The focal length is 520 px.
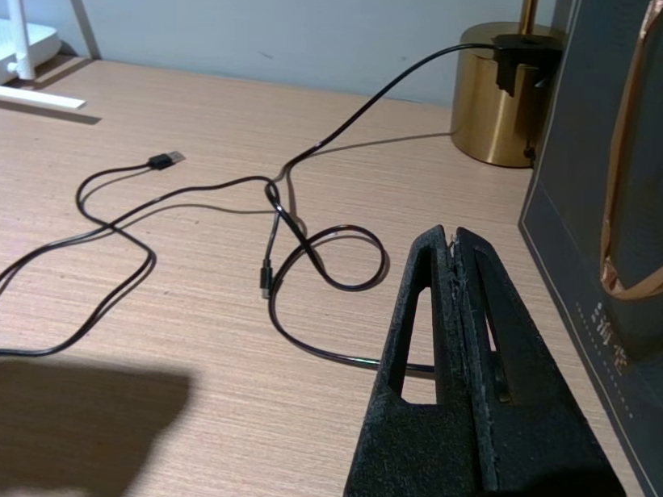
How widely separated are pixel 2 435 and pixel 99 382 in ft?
0.171

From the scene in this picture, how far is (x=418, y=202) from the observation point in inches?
17.98

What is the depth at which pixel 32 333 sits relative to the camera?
36.9 cm

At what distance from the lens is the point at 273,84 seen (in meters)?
0.637

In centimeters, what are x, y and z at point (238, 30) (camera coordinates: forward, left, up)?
(63.6, 10.6, 25.5)

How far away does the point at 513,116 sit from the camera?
467mm

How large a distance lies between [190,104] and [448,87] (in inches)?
11.39

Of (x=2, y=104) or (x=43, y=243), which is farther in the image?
(x=2, y=104)

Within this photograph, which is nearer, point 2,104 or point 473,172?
point 473,172

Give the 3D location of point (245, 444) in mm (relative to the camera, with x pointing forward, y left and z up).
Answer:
(296, 47, -109)

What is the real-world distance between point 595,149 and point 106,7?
1.991ft

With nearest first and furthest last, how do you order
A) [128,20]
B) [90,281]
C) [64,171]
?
[90,281], [64,171], [128,20]

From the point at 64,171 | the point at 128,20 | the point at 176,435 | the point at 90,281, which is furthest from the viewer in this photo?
the point at 128,20

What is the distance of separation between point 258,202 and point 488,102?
0.229 metres

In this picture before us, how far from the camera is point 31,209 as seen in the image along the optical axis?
1.552 feet

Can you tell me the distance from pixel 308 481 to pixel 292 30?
504 millimetres

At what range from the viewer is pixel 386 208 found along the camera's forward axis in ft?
1.486

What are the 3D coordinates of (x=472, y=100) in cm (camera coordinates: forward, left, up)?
(48.7, -13.4, 14.1)

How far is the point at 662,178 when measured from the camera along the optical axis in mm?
238

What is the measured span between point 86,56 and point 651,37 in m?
0.681

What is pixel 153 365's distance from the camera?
1.124 ft

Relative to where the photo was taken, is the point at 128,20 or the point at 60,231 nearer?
the point at 60,231

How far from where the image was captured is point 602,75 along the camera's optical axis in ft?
0.943
